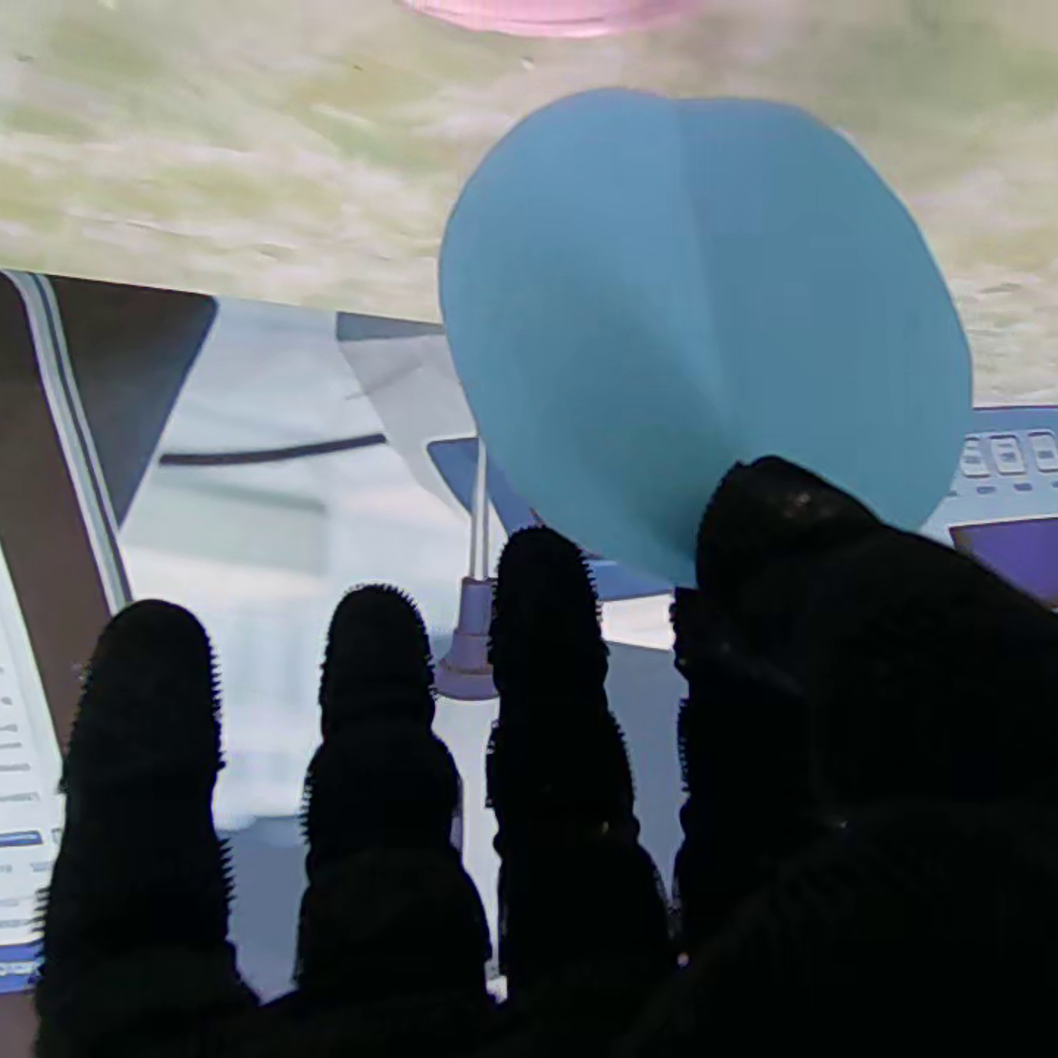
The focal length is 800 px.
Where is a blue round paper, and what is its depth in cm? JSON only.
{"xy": [701, 321], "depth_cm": 10.7}
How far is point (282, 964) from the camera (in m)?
0.376
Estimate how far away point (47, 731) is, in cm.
36.0
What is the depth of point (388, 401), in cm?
41.4
